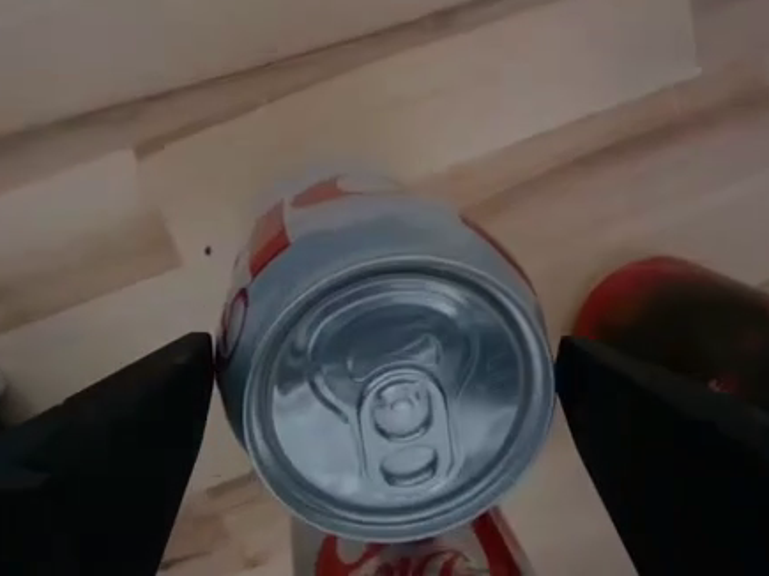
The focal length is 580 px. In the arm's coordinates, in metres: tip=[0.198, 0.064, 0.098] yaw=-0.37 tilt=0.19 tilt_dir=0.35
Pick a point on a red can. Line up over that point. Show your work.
Red can: pixel (750, 356)
Going straight down, the gripper lands at: (390, 362)
Error right in the image ≈ 0.113 m
Error up in the image ≈ -0.020 m
Image right, in the arm's axes = (cos(yaw), sin(yaw)) = (cos(-0.37), sin(-0.37)) = (0.932, -0.362)
Image up, in the arm's axes = (-sin(yaw), cos(yaw)) = (0.362, 0.932)
Move = error right × image right + error up × image up = 0.113 × (0.932, -0.362) + (-0.020) × (0.362, 0.932) = (0.098, -0.060) m
Target = tip + move = (0.198, 0.064) + (0.098, -0.060) = (0.296, 0.004) m
Distance to move = √(0.098² + (-0.060)²) = 0.115 m
Lined up already (within 0.02 m)? 0.115 ≥ 0.02, so no
